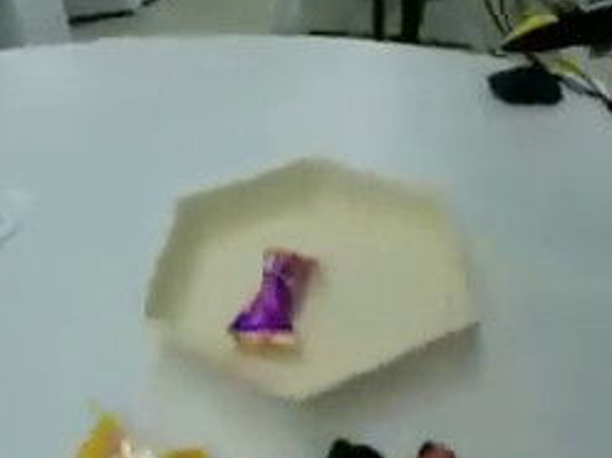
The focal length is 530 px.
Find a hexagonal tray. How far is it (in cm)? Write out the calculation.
Position in the image: (387, 293)
Edges: (160, 324), (453, 232)
Span in pixels = √((453 - 160)² + (324 - 232)²) = 307 px
Real span ≈ 20.6 cm
Depth = focal length · real span / span in pixels = 530 · 20.6 / 307 = 35.6 cm
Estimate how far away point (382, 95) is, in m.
0.56
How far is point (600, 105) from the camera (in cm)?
55.0
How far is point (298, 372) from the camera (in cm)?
30.3
